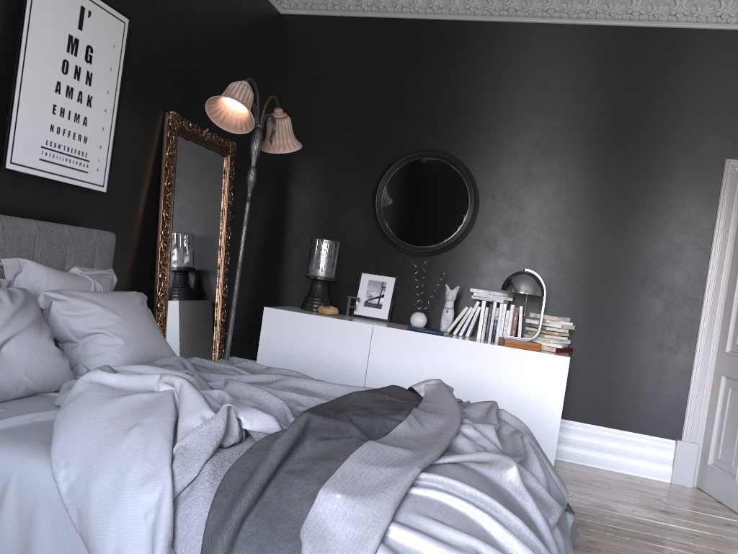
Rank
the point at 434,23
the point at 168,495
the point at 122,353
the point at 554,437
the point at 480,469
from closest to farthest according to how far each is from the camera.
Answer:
1. the point at 168,495
2. the point at 480,469
3. the point at 122,353
4. the point at 554,437
5. the point at 434,23

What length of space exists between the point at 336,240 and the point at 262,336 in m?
1.13

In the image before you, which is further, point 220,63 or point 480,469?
point 220,63

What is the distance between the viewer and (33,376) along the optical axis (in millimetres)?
2505

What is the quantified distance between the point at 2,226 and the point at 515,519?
8.74 ft

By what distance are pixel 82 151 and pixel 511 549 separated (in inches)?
124

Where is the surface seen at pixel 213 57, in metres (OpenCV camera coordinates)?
(-1.19, -1.78, 4.91)

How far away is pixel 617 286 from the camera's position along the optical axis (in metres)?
5.11

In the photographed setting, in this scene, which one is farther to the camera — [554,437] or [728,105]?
[728,105]

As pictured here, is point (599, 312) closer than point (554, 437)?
No

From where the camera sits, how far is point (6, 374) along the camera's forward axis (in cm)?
238

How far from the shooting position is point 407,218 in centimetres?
552

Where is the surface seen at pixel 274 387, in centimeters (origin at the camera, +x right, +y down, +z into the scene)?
(-42, 43, 285)

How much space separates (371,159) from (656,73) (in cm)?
239

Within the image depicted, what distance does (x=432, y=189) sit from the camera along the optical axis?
215 inches

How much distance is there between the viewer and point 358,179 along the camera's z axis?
567cm

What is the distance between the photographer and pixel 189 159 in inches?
186

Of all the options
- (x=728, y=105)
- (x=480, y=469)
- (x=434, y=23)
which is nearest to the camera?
(x=480, y=469)

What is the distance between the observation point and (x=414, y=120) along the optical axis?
555 centimetres

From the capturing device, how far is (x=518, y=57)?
5.33 m

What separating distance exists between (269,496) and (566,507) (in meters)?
1.48

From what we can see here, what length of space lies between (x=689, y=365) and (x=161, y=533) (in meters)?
4.48

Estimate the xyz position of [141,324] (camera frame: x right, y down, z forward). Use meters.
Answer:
(-1.15, 0.17, 3.24)
